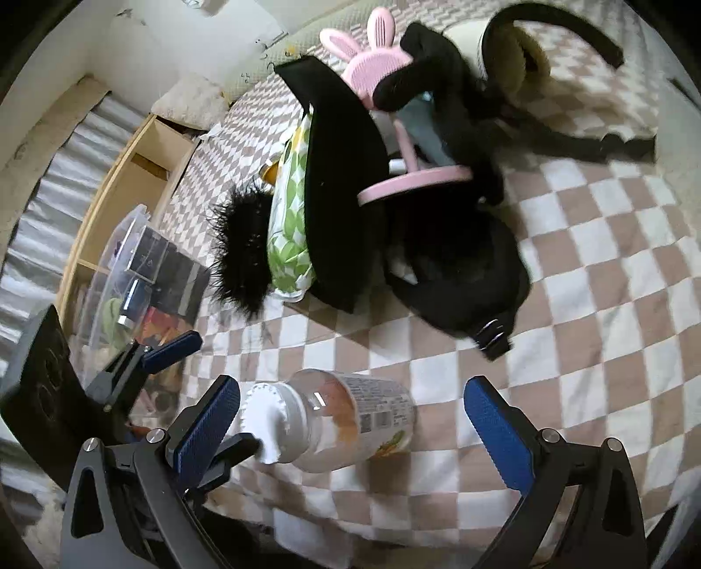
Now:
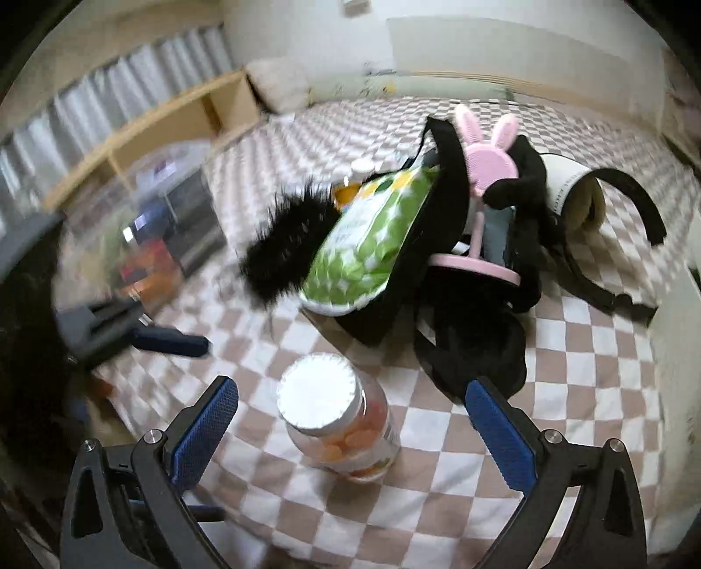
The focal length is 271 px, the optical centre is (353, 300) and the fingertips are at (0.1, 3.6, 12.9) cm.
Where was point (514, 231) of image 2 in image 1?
[440, 120]
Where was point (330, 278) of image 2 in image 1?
[280, 268]
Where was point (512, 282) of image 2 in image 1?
[460, 178]
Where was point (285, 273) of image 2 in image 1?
[260, 277]
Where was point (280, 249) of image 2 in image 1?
[243, 258]
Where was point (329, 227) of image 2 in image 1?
[268, 216]
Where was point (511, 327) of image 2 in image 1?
[491, 227]
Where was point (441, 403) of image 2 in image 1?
[443, 343]
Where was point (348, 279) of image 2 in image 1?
[289, 263]
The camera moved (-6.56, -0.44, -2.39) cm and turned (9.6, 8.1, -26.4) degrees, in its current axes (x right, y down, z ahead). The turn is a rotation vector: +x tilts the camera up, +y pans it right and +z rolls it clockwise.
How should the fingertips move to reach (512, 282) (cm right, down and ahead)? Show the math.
In image 1: (460, 178)
Lens distortion: too large to triangulate
Estimated depth ≈ 19.6 cm
Right of the camera ≈ 13.1 cm
Down from the camera ≈ -1.5 cm
From the fingertips = (right, down, depth) - fingertips = (13.1, -1.5, 19.6) - (0.1, 3.6, 12.9) = (13.0, -5.1, 6.7) cm
If I closed now, would that point be between the fingertips? no
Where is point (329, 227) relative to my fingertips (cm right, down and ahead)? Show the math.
In image 1: (268, 216)
Lens distortion: small
Without the rotation = (268, 216) rotated by (-9.6, -8.1, 26.4) degrees = (267, 223)
Parallax in x = 267 - 329 = -62 px
Pixels from centre = 267 - 353 = -86 px
Depth = (focal length * move right - pixels from centre * move ahead) / parallax = (271 * (-6.56) - (-86) * (-2.39)) / (-62) = (-1777.76 - 205.54) / (-62) = -1983.3 / (-62) = 32.0 cm
Right of the camera ≈ -2.9 cm
Down from the camera ≈ -9.0 cm
From the fingertips = (right, down, depth) - fingertips = (-2.9, -9.0, 32.0) - (0.1, 3.6, 12.9) = (-3.0, -12.6, 19.1) cm
If I closed now, would that point be between the fingertips? no
